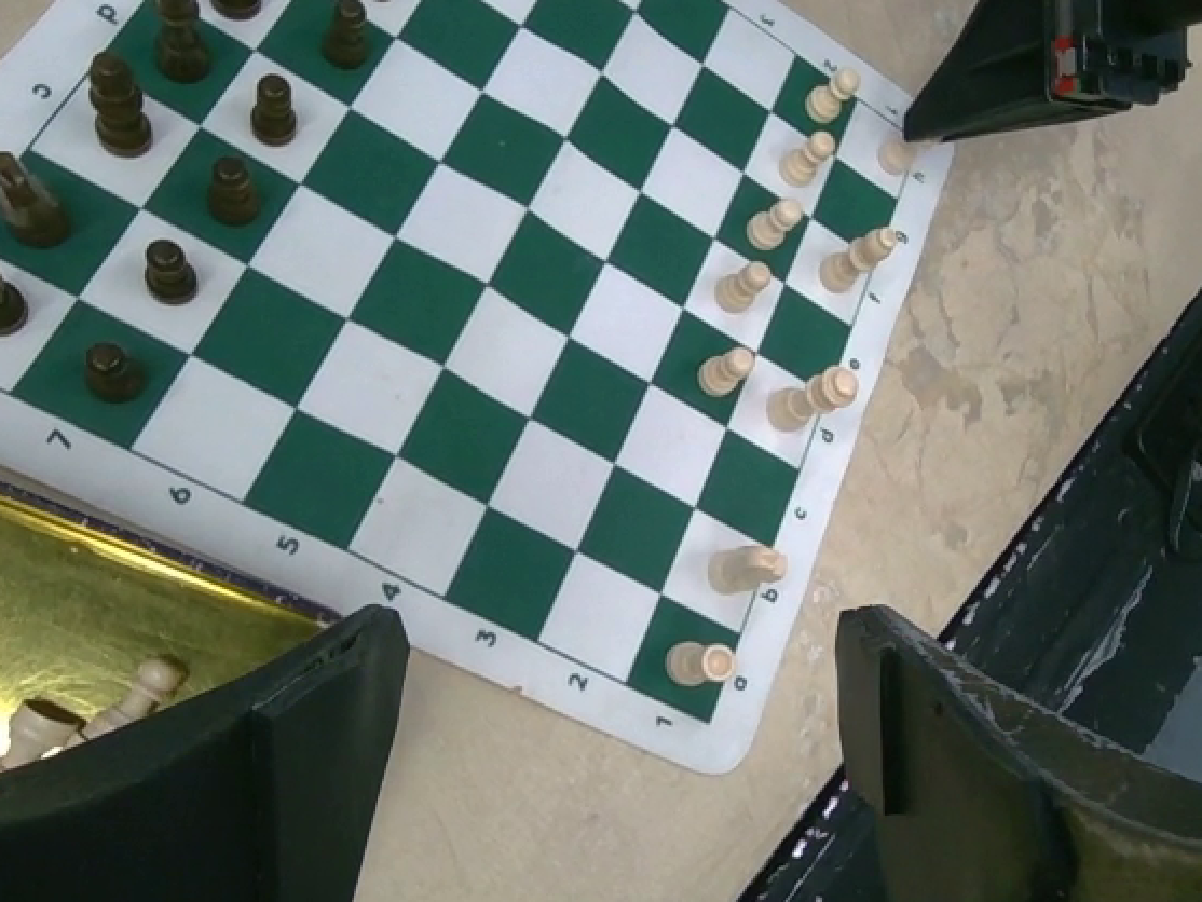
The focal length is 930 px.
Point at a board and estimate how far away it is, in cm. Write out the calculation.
Position in the image: (421, 430)
Edge pixels: (4, 56), (856, 430)
Size in pixels = sqrt((856 - 4)**2 + (430 - 56)**2) = 930 px
Real size ~ 33.6 cm
Depth = focal length * real size / size in pixels = 930 * 33.6 / 930 = 33.6 cm
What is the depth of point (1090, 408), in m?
0.469
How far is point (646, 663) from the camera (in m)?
0.347
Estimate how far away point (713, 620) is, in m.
0.362
